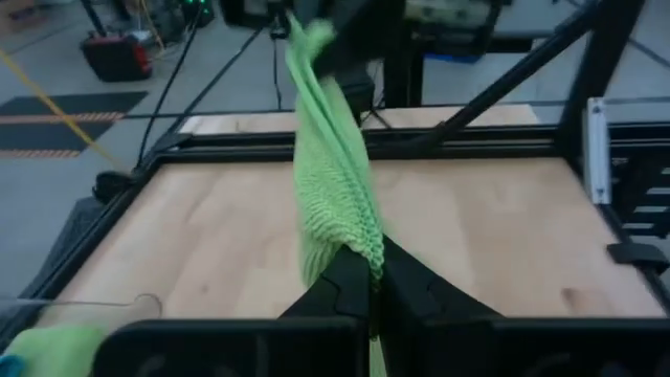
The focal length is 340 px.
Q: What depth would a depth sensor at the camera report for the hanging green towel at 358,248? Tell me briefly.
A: Looks like 9.1 cm.
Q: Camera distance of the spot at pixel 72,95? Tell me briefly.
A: Its depth is about 321.4 cm.
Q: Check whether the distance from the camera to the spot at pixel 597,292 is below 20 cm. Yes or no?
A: no
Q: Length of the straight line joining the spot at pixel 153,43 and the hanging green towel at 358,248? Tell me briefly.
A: About 427.2 cm.
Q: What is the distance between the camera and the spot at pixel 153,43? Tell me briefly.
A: That's 354.6 cm.
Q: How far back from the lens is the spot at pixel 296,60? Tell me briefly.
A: Roughly 15.7 cm.
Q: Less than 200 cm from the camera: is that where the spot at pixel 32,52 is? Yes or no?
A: no
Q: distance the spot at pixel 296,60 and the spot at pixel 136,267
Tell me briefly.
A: I get 44.2 cm.
